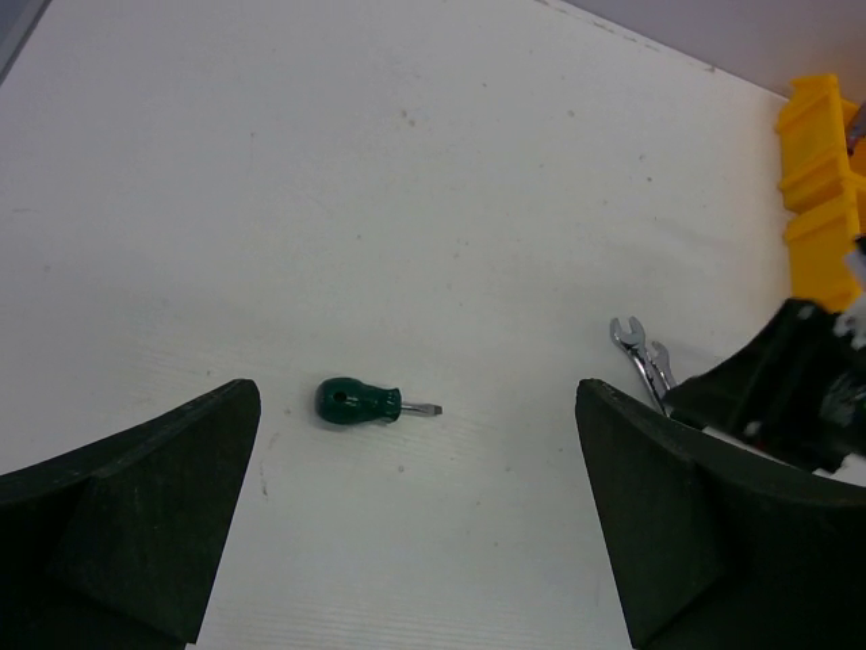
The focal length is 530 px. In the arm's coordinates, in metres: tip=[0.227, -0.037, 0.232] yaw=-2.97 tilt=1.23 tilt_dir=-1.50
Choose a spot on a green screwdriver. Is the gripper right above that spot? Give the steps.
Green screwdriver: at (347, 400)
Spot straight below the gripper: (334, 463)
Error right in the image ≈ 0.004 m
Error up in the image ≈ 0.040 m
Image right, in the arm's axes = (cos(yaw), sin(yaw)) = (cos(-2.97), sin(-2.97)) = (-0.985, -0.171)
Image up, in the arm's axes = (-sin(yaw), cos(yaw)) = (0.171, -0.985)
Move = error right × image right + error up × image up = 0.004 × (-0.985, -0.171) + 0.040 × (0.171, -0.985) = (0.003, -0.040) m
New position = tip + move = (0.227, -0.037) + (0.003, -0.040) = (0.230, -0.077) m
Distance to move = √(0.003² + (-0.040)²) = 0.040 m
Lined up (within 0.02 m)? 0.040 ≥ 0.02, so no
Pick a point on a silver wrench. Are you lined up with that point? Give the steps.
Silver wrench: at (629, 341)
Spot straight below the gripper: (334, 463)
Error right in the image ≈ 0.257 m
Error up in the image ≈ 0.112 m
Image right, in the arm's axes = (cos(yaw), sin(yaw)) = (cos(-2.97), sin(-2.97)) = (-0.985, -0.171)
Image up, in the arm's axes = (-sin(yaw), cos(yaw)) = (0.171, -0.985)
Move = error right × image right + error up × image up = 0.257 × (-0.985, -0.171) + 0.112 × (0.171, -0.985) = (-0.234, -0.154) m
New position = tip + move = (0.227, -0.037) + (-0.234, -0.154) = (-0.007, -0.191) m
Distance to move = √((-0.234)² + (-0.154)²) = 0.280 m
Lined up (within 0.02 m)? 0.280 ≥ 0.02, so no
